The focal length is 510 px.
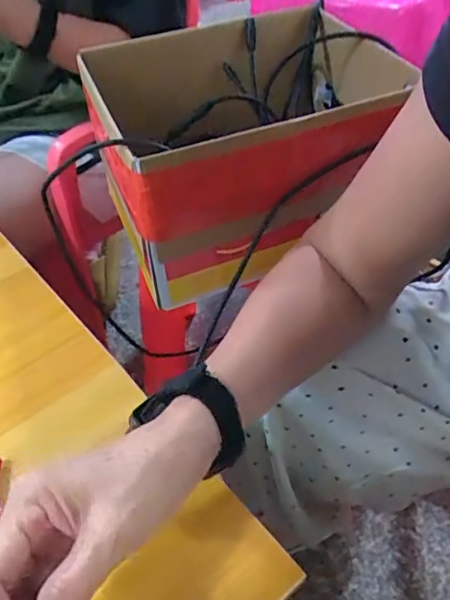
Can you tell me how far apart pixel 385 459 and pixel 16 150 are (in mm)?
650

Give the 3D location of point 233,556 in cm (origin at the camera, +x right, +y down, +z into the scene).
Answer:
(0.6, 16.3, 32.3)

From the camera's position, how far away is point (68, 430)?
1.272 feet

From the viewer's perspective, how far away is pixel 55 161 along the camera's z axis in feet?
2.331

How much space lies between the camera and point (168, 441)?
27.1cm

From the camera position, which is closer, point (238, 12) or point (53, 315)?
point (53, 315)

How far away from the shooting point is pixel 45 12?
0.639m

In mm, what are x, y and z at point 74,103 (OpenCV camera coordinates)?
(-223, -292, 759)

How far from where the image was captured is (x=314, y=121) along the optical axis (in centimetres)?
42.3

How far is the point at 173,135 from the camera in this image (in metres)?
0.557

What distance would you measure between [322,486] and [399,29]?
1.167m

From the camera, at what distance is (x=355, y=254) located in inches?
14.92

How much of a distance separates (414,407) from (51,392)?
0.313m

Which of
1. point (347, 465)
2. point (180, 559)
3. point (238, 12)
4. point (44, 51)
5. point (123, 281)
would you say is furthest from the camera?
point (238, 12)

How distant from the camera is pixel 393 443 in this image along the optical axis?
49.9 centimetres

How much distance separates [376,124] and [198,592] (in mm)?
391

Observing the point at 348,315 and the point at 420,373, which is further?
the point at 420,373

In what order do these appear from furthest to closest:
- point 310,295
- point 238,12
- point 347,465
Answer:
point 238,12 > point 347,465 > point 310,295

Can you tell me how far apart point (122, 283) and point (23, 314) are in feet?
2.321

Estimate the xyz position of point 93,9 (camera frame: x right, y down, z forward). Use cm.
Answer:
(-16.8, -37.2, 65.5)

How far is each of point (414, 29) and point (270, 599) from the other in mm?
1342

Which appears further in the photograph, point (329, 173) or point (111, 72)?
point (111, 72)

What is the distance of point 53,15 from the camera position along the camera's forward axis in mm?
669
